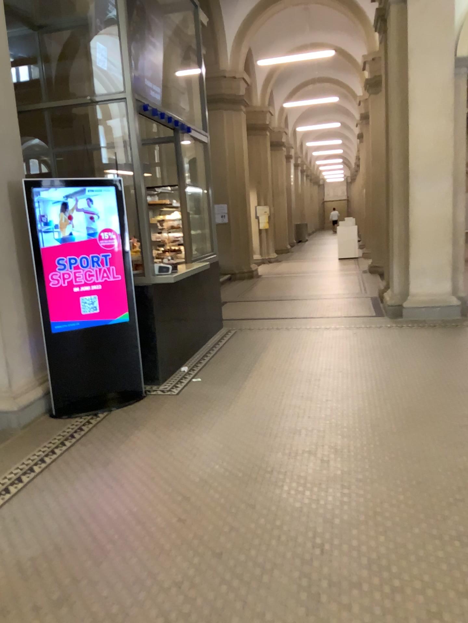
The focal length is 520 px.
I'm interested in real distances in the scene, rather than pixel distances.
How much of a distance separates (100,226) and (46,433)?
164 cm

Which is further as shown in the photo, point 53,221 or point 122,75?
point 122,75

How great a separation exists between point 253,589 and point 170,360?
301 cm

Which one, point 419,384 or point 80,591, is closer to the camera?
point 80,591

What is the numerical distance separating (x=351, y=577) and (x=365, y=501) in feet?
1.85

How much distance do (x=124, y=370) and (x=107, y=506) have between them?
181 cm

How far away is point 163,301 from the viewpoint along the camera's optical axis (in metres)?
4.75

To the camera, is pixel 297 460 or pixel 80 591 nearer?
pixel 80 591

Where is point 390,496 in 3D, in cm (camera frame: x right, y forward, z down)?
(78, 261, 95)

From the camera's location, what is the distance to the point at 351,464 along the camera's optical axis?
296 cm

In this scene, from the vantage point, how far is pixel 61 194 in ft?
12.9

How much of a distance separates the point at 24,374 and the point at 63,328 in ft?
1.54

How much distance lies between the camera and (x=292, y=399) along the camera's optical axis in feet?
13.4

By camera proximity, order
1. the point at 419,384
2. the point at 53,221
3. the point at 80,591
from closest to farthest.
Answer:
the point at 80,591, the point at 53,221, the point at 419,384

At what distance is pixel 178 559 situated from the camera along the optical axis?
2230mm

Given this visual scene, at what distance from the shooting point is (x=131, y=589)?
207cm

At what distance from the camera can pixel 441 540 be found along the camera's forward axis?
2250 millimetres

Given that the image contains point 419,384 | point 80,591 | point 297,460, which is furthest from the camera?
point 419,384

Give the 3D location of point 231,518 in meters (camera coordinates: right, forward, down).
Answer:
(-0.02, 2.51, 1.02)

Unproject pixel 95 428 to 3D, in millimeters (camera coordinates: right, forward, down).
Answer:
(-1016, 3746, 863)

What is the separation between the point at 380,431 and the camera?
11.1 ft

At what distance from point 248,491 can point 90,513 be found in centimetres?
82

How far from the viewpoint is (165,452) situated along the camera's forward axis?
3277 millimetres
